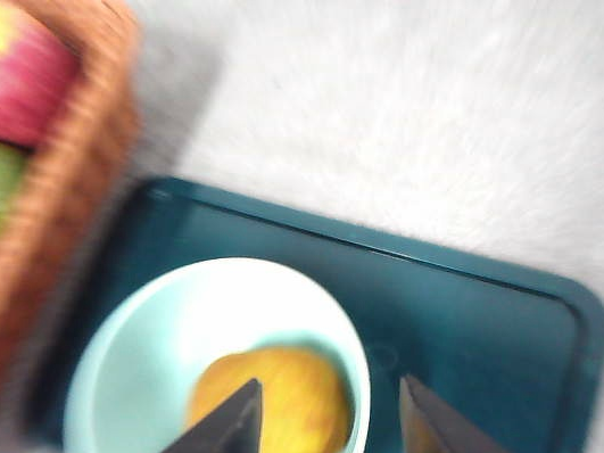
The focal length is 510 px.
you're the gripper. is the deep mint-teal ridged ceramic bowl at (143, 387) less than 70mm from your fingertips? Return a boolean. False
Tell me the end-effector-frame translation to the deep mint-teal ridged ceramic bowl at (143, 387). 8.4cm left; 6.1cm down; 9.4cm forward.
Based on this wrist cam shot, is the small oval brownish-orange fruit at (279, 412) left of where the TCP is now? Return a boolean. True
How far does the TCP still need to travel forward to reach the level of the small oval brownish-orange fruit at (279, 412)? About 6.6cm.
